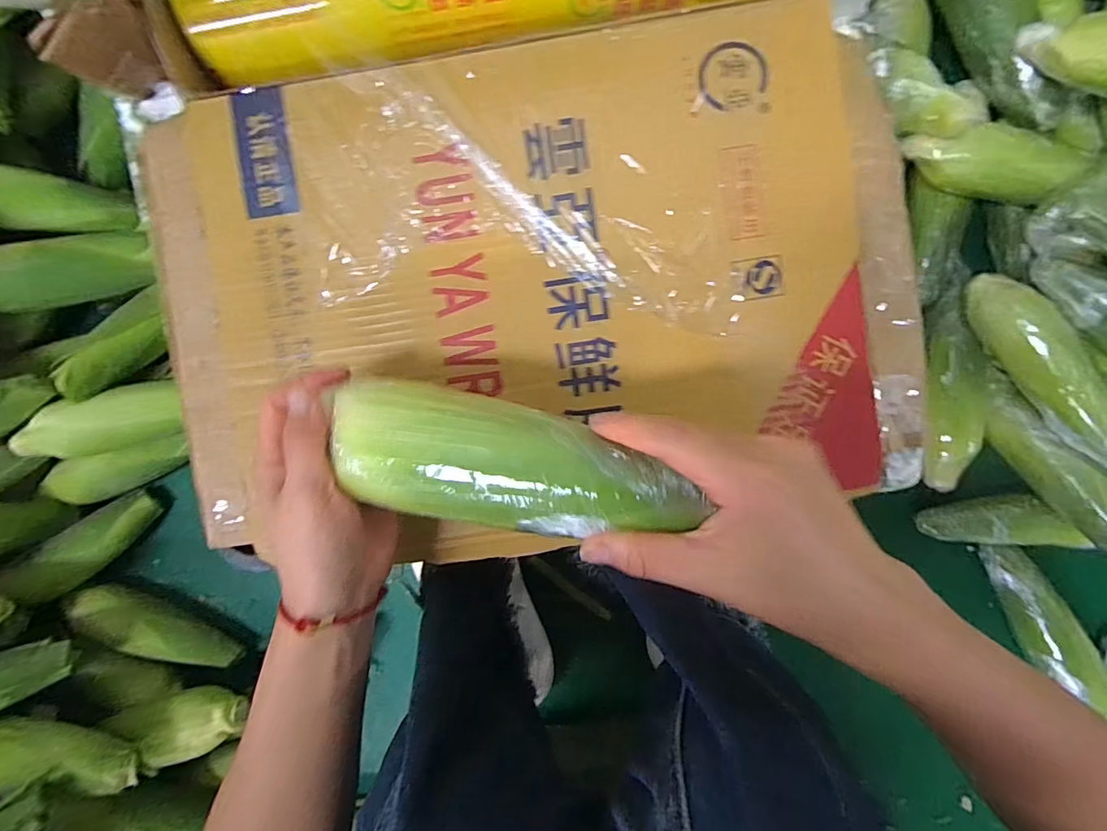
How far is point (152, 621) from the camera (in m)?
0.594
